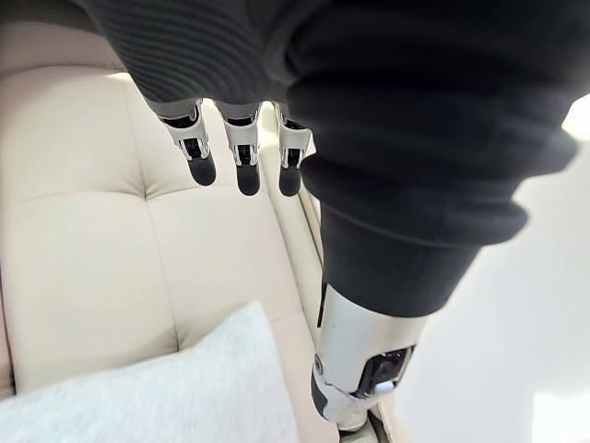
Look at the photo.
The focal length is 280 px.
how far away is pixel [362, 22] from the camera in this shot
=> Looks like 4.7 centimetres.
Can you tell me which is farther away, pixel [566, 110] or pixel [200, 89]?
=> Pixel [200, 89] is more distant.
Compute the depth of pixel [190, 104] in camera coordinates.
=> Its depth is about 9.9 centimetres.
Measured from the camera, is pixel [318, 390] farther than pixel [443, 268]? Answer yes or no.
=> Yes
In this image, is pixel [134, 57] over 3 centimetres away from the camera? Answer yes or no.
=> Yes
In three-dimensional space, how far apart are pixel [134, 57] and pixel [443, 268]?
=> About 8.9 centimetres apart.
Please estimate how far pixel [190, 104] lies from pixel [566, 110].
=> Approximately 10.3 centimetres.
